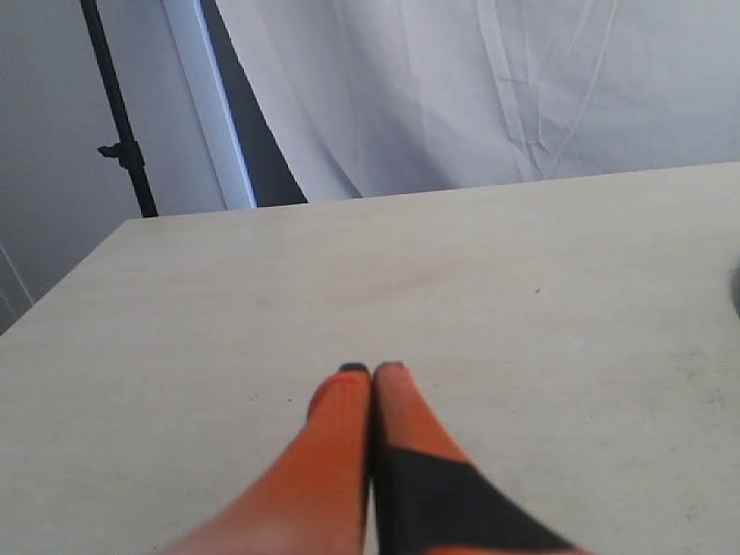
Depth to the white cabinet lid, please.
Not in this picture.

